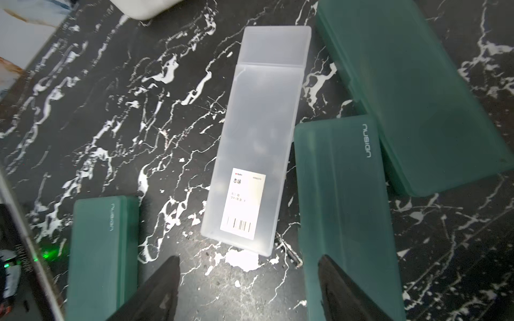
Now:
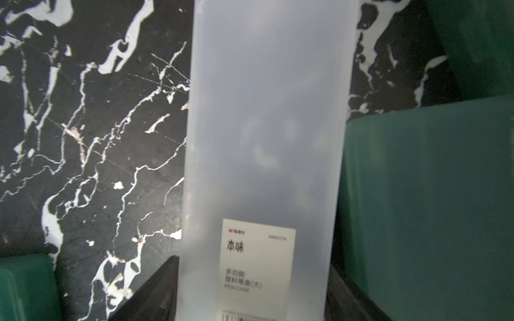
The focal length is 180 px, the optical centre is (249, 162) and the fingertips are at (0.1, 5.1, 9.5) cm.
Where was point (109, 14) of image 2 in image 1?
[190, 78]
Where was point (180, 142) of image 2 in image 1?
[216, 138]
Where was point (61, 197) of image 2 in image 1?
[151, 165]
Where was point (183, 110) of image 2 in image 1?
[220, 122]
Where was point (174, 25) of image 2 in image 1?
[220, 84]
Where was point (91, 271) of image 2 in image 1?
[159, 207]
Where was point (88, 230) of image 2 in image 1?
[162, 184]
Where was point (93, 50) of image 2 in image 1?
[180, 94]
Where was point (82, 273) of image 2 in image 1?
[154, 208]
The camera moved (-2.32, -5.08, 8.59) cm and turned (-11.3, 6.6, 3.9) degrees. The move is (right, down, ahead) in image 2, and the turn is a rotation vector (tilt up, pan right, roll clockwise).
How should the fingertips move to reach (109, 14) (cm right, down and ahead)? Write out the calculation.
Match in image 1: (190, 78)
Lens distortion: small
Corrected for the turn = (190, 78) rotated by (11.3, -6.6, -3.9) degrees = (149, 30)
Parallax in x = 149 - 109 = 40 px
Pixels from centre = 149 - 249 = -100 px
Depth = (focal length * move right - pixels from centre * move ahead) / parallax = (180 * (-2.32) - (-100) * 8.59) / 40 = (-417.6 - (-859)) / 40 = 441.4 / 40 = 11.0 cm
Right of the camera: about -8.6 cm
Down from the camera: about -8.5 cm
Offset = (right, down, depth) - fingertips = (-8.6, -8.5, 11.0) - (0.1, 5.1, 9.5) = (-8.7, -13.6, 1.5) cm
Between the fingers? no
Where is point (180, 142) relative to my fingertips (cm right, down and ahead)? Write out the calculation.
Match in image 1: (216, 138)
Lens distortion: small
Corrected for the turn = (216, 138) rotated by (11.3, -6.6, -3.9) degrees = (189, 102)
Parallax in y = 102 - 142 = -40 px
Pixels from centre = 102 - 162 = -60 px
Depth = (focal length * move down - pixels from centre * move ahead) / parallax = (180 * (-5.08) - (-60) * 8.59) / (-40) = (-914.4 - (-515.4)) / (-40) = -399 / (-40) = 10.0 cm
Right of the camera = (x - centre x) * depth / focal length = (180 - 249) * 10.0 / 180 = -3.8 cm
Down from the camera = (y - centre y) * depth / focal length = (142 - 162) * 10.0 / 180 = -1.1 cm
Offset = (right, down, depth) - fingertips = (-3.8, -1.1, 10.0) - (0.1, 5.1, 9.5) = (-3.9, -6.2, 0.5) cm
Between the fingers? no
